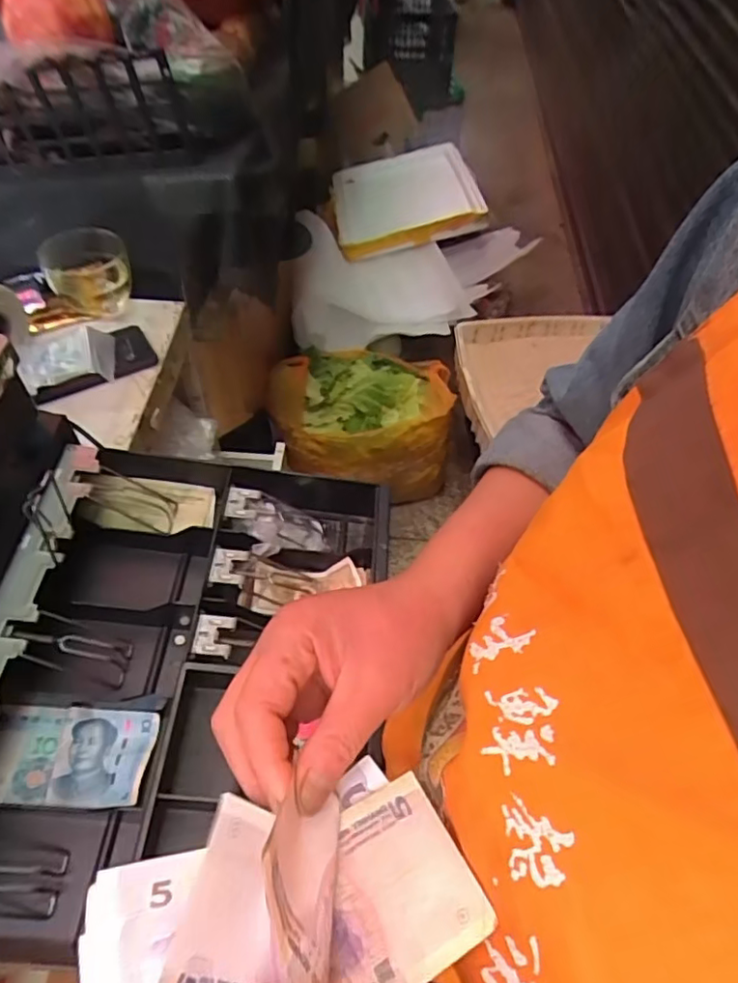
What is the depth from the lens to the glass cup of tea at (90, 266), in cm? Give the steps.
Edge pixels: (41, 272), (131, 272)
Real size parallel to the image plane ≈ 11.5 cm
Size in pixels = 131 − 41 = 90 px
Focal length ≈ 600 px
Depth = focal length × real size ÷ size in pixels = 600 × 11.5 ÷ 90 = 76.7 cm
